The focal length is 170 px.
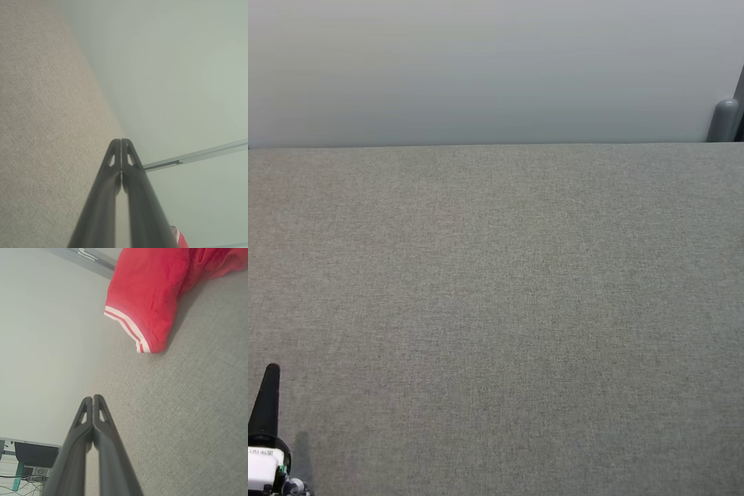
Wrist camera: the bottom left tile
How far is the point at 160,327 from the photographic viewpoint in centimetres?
19.2

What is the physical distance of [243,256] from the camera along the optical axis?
0.149 meters

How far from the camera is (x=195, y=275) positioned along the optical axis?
6.83 inches

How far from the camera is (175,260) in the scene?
0.168 metres

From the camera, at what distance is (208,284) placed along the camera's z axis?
0.599ft

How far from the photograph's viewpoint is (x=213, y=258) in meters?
0.161

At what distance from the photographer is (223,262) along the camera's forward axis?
0.160 meters

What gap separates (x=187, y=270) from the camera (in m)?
0.169
